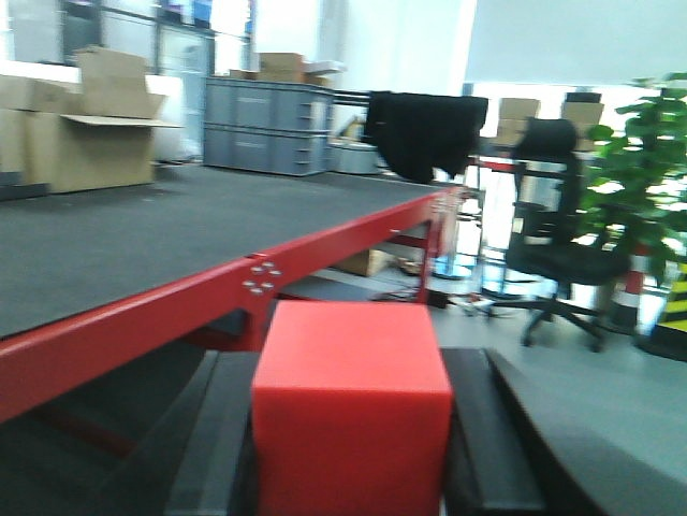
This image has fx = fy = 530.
Between the magnetic block at pixel (353,420) and the spot at (510,332), which is further from where the shot was taken? the spot at (510,332)
Between the spot at (290,152) and the spot at (193,270), which is further from where the shot was taken? the spot at (290,152)
Between the spot at (455,493) and the spot at (82,260), which is further from where the shot was taken? the spot at (82,260)
Between the spot at (231,95) and the spot at (98,359), which is further from where the shot was taken? the spot at (231,95)
